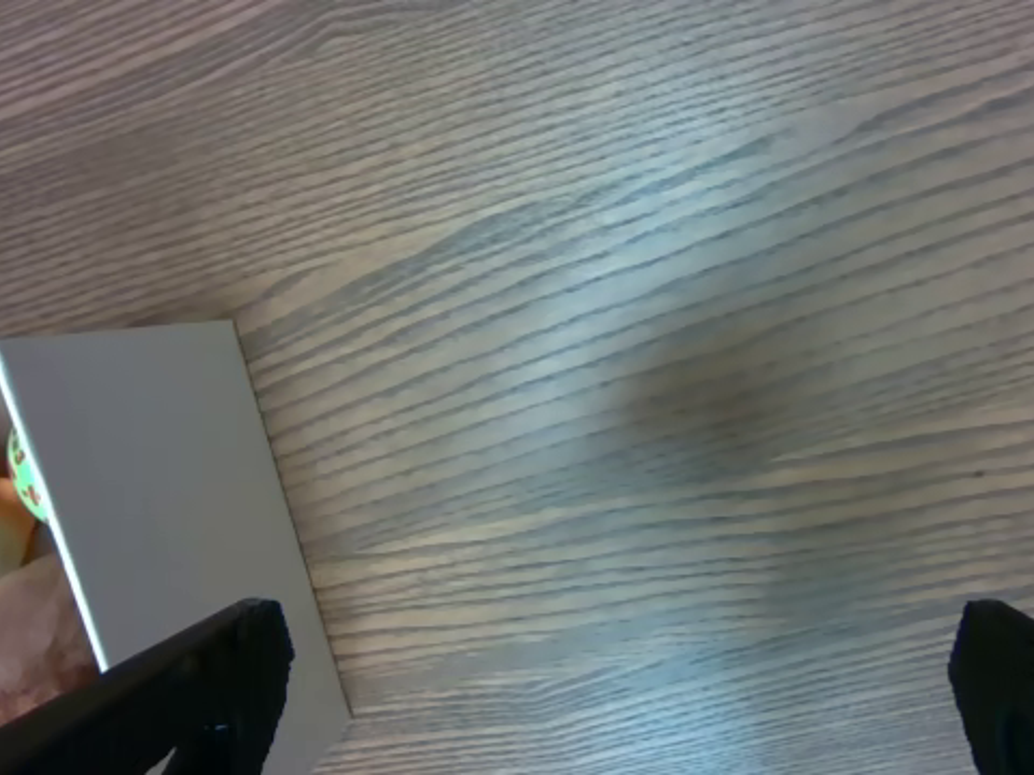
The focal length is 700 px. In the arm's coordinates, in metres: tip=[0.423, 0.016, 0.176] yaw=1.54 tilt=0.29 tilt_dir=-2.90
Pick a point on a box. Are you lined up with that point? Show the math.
Box: pixel (126, 401)
Spot straight below the gripper: (650, 405)
Gap right in the picture: about -0.168 m
Gap up in the picture: about 0.010 m
Picture right, in the arm's axes = (cos(yaw), sin(yaw)) = (cos(1.54), sin(1.54)) = (0.031, 1.000)
Picture up, in the arm's axes = (-sin(yaw), cos(yaw)) = (-1.000, 0.031)
Move = gap right * picture right + gap up * picture up = -0.168 * (0.031, 1.000) + 0.010 * (-1.000, 0.031) = (-0.015, -0.168) m
New position = tip + move = (0.423, 0.016) + (-0.015, -0.168) = (0.408, -0.152) m
Distance to move = sqrt((-0.015)^2 + (-0.168)^2) = 0.169 m
Lined up (within 0.02 m)? 0.169 >= 0.02, so no
